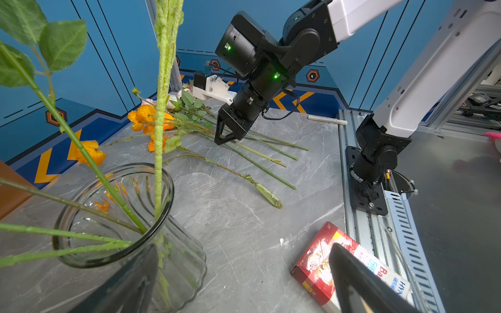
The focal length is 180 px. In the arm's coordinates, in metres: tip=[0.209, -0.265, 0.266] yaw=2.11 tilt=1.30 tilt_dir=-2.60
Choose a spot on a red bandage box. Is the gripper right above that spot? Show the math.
Red bandage box: at (310, 271)
Spot straight below the gripper: below the picture
Error right in the picture ≈ 0.101 m
Error up in the picture ≈ 0.050 m
Picture right, in the arm's axes = (cos(yaw), sin(yaw)) = (cos(2.11), sin(2.11)) = (-0.513, 0.858)
Picture up, in the arm's axes = (-sin(yaw), cos(yaw)) = (-0.858, -0.513)
Move = error right × picture right + error up × picture up = 0.101 × (-0.513, 0.858) + 0.050 × (-0.858, -0.513) = (-0.095, 0.061) m
Goal = tip + move = (0.209, -0.265) + (-0.095, 0.061) = (0.114, -0.204) m
Length of the move = √((-0.095)² + 0.061²) = 0.113 m
Lined up (within 0.02 m)? 0.113 ≥ 0.02, so no
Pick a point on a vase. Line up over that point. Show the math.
Vase: at (180, 251)
Spot straight below the gripper: below the picture
Error right in the picture ≈ -0.083 m
Error up in the picture ≈ 0.053 m
Picture right, in the arm's axes = (cos(yaw), sin(yaw)) = (cos(2.11), sin(2.11)) = (-0.513, 0.858)
Picture up, in the arm's axes = (-sin(yaw), cos(yaw)) = (-0.858, -0.513)
Move = error right × picture right + error up × picture up = -0.083 × (-0.513, 0.858) + 0.053 × (-0.858, -0.513) = (-0.003, -0.098) m
Goal = tip + move = (0.209, -0.265) + (-0.003, -0.098) = (0.206, -0.363) m
Length of the move = √((-0.003)² + (-0.098)²) = 0.098 m
Lined up already (within 0.02 m)? 0.098 ≥ 0.02, so no
